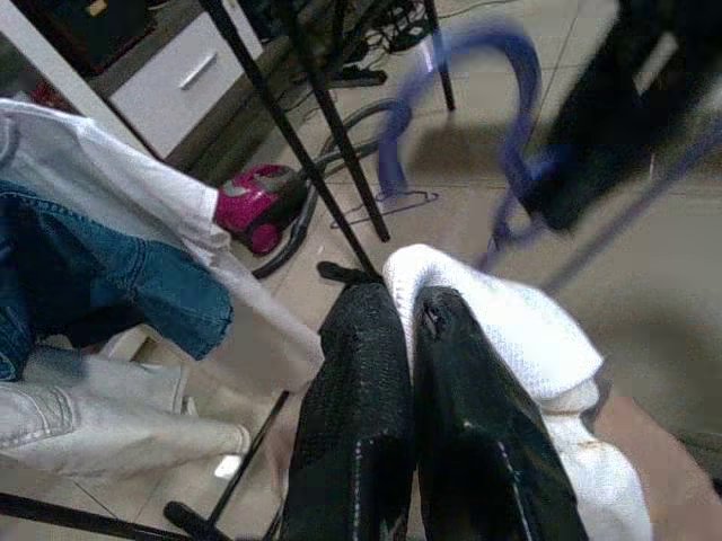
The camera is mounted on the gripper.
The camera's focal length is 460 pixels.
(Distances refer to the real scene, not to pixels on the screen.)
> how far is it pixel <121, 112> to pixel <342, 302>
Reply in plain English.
Around 128cm, point to point.
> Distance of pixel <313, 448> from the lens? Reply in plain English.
I'd estimate 6cm.
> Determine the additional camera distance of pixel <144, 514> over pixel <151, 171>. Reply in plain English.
Approximately 50cm.
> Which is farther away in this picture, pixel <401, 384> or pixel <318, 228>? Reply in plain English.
pixel <318, 228>
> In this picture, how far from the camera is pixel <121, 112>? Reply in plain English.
Roughly 114cm.
